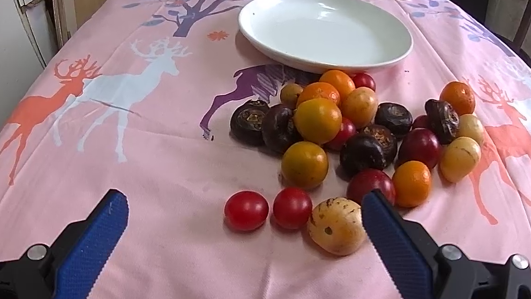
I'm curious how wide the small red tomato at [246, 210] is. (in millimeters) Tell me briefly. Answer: The small red tomato at [246, 210] measures 31 millimeters across.
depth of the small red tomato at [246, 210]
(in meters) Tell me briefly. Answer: In camera coordinates, the small red tomato at [246, 210] has a depth of 0.187 meters.
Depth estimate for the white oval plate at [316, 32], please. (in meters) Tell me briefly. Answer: Looking through the camera, the white oval plate at [316, 32] is about 0.419 meters away.
